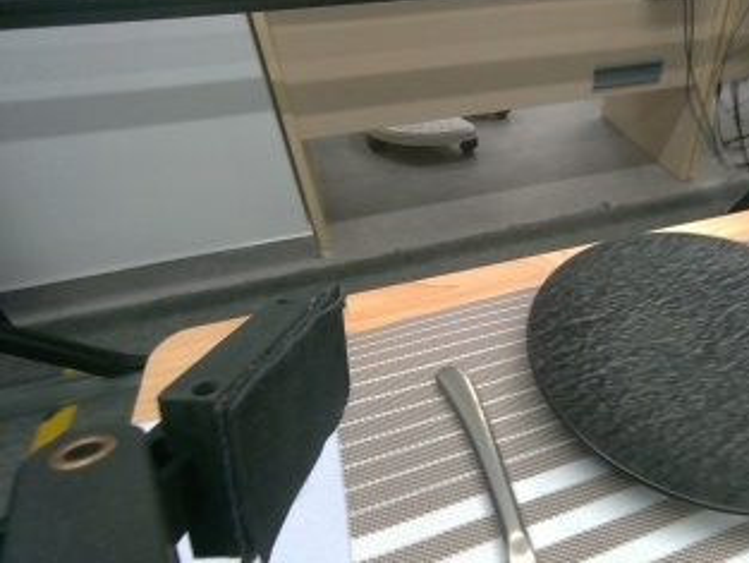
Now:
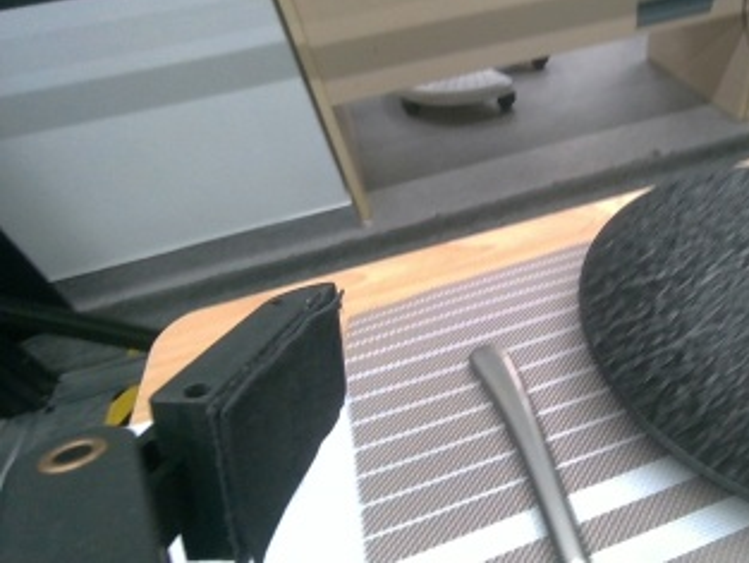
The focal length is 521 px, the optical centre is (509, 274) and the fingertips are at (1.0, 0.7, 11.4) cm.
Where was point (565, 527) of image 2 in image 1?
[508, 506]
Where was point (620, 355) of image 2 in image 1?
[557, 377]
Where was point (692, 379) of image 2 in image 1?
[611, 397]
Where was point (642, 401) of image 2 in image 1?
[570, 412]
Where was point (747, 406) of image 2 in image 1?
[651, 418]
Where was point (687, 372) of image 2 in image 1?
[608, 392]
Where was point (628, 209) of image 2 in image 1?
[570, 262]
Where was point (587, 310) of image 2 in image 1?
[532, 341]
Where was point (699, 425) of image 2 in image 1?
[613, 431]
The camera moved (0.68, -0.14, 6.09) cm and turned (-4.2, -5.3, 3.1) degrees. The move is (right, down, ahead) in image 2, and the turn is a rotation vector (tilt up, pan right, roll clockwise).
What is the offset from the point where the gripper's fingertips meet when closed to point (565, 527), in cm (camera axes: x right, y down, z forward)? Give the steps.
Same point in image 1: (508, 506)
Lens distortion: small
Without the rotation = (508, 506) rotated by (4.2, 5.3, -3.1) degrees = (567, 461)
Disparity in y = 461 - 527 = -66 px
Pixels from centre = 461 - 274 = 187 px
Depth = (focal length * move down - pixels from centre * move ahead) / disparity = (521 * (-0.14) - 187 * 6.09) / (-66) = (-72.94 - 1138.83) / (-66) = -1211.77 / (-66) = 18.4 cm
Right of the camera = (x - centre x) * depth / focal length = (565 - 509) * 18.4 / 521 = 2.0 cm
Down from the camera = (y - centre y) * depth / focal length = (527 - 274) * 18.4 / 521 = 8.9 cm
From the fingertips = (right, down, depth) - fingertips = (2.0, 8.9, 18.4) - (1.0, 0.7, 11.4) = (1.0, 8.2, 7.0) cm
Would the fingertips close on that exact spot? no
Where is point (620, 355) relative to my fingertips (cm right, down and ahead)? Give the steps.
Same point in image 1: (557, 377)
Lens distortion: small
Without the rotation = (557, 377) rotated by (4.2, 5.3, -3.1) degrees = (610, 335)
Disparity in y = 335 - 355 = -20 px
Pixels from centre = 335 - 274 = 61 px
Depth = (focal length * move down - pixels from centre * move ahead) / disparity = (521 * (-0.14) - 61 * 6.09) / (-20) = (-72.94 - 371.49) / (-20) = -444.43 / (-20) = 22.2 cm
Right of the camera = (x - centre x) * depth / focal length = (620 - 509) * 22.2 / 521 = 4.7 cm
Down from the camera = (y - centre y) * depth / focal length = (355 - 274) * 22.2 / 521 = 3.5 cm
From the fingertips = (right, down, depth) - fingertips = (4.7, 3.5, 22.2) - (1.0, 0.7, 11.4) = (3.7, 2.8, 10.8) cm
Would the fingertips close on that exact spot? no
